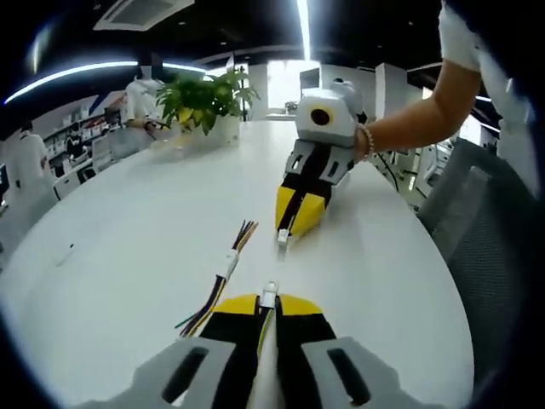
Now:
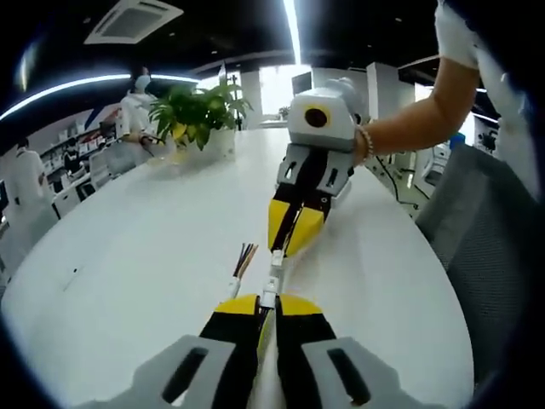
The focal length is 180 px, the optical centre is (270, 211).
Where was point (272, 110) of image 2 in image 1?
[278, 103]
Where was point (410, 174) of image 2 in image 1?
[413, 176]
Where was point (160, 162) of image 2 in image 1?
[163, 145]
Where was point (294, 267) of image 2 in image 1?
[296, 245]
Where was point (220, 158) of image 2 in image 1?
[224, 144]
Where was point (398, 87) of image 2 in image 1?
[407, 89]
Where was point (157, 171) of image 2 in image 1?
[160, 155]
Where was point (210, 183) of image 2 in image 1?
[213, 166]
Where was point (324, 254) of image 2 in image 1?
[324, 235]
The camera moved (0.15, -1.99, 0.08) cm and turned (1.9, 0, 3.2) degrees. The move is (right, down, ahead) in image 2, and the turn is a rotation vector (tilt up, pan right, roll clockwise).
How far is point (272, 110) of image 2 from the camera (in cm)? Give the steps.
Same point in image 1: (278, 103)
Lens distortion: too large to triangulate
Estimated depth ≈ 477.0 cm
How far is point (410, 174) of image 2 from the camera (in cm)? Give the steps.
Same point in image 1: (413, 176)
Lens distortion: too large to triangulate
Estimated depth ≈ 279.5 cm
